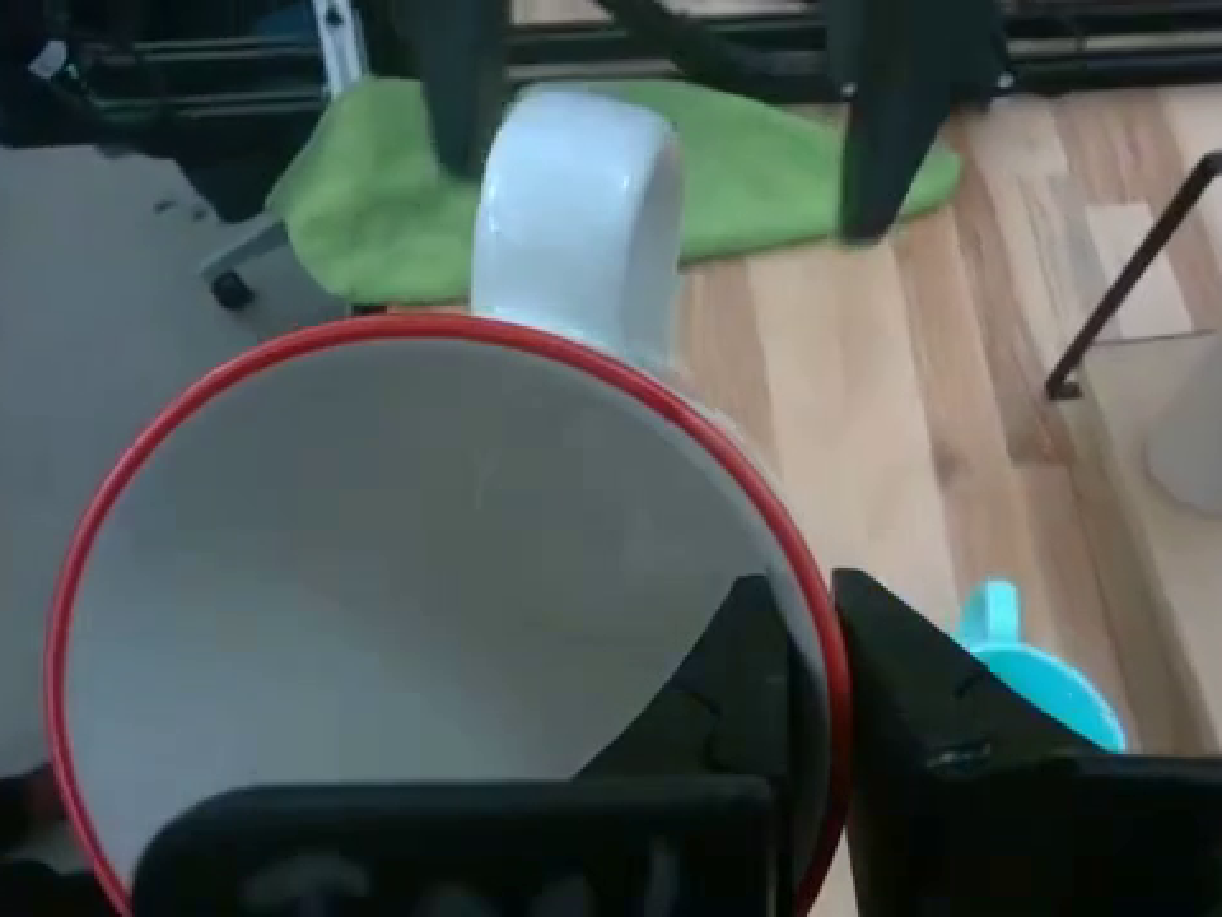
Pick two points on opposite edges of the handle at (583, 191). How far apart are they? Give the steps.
Actual size ≈ 2.8 cm
Opposite edges: (567, 335), (595, 95)
Size in pixels = sqrt((595 - 567)^2 + (335 - 95)^2) = 242 px
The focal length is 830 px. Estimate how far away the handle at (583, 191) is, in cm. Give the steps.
Depth = focal length * actual size / size in pixels = 830 * 2.8 / 242 = 9.6 cm
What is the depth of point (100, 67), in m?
0.572
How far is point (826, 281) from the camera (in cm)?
51.9
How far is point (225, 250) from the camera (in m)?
1.505
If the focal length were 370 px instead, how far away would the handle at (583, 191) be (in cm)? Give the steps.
Depth = focal length * actual size / size in pixels = 370 * 2.8 / 242 = 4.3 cm
